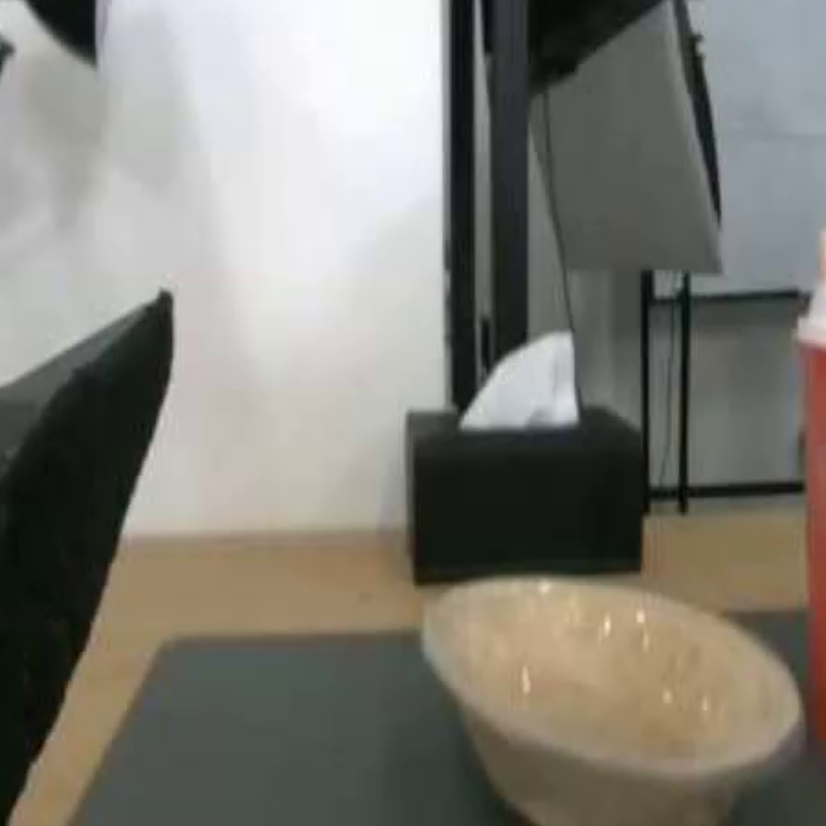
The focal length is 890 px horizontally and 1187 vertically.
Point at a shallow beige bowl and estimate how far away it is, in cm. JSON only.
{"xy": [621, 707], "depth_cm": 49.4}
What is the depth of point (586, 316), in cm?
290.3
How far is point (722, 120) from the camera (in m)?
2.797
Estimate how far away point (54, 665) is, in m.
0.102
